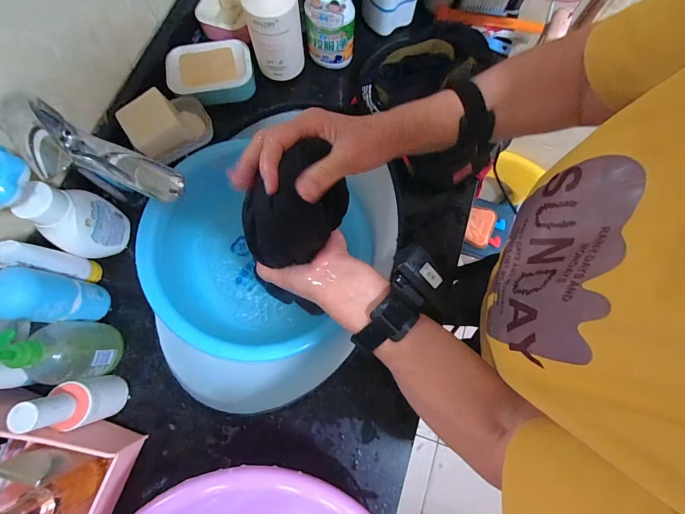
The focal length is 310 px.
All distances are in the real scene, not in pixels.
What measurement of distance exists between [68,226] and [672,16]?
0.585 meters

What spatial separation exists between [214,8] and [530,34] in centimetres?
53.9

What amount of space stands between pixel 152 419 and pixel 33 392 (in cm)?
13.1

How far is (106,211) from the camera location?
42.2 centimetres

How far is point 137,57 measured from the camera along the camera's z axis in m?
0.474

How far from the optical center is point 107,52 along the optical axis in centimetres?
42.5

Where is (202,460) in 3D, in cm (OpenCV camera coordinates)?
(-16.9, 24.6, 38.1)

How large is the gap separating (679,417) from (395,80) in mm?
429

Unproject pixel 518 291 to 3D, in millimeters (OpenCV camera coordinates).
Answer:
(132, 26, 236)

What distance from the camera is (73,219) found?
37.6 centimetres

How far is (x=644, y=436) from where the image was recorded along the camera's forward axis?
13.3 cm

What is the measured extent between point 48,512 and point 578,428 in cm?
45.3

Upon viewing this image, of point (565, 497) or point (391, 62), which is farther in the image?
point (391, 62)

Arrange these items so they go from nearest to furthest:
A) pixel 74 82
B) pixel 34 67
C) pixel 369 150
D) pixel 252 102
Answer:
pixel 369 150 → pixel 34 67 → pixel 74 82 → pixel 252 102

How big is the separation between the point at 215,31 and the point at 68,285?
44.8cm

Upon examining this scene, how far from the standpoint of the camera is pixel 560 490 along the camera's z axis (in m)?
0.182

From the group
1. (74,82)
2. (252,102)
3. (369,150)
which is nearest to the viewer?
(369,150)

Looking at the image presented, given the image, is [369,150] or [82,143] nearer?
[369,150]

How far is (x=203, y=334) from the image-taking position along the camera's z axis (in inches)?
17.24

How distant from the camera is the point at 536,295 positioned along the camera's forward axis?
0.716ft

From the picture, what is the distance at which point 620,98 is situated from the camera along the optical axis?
0.810 feet

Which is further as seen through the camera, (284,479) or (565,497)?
(284,479)

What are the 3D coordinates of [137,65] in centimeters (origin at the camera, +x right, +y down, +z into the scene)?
(-31.2, -29.2, 48.0)
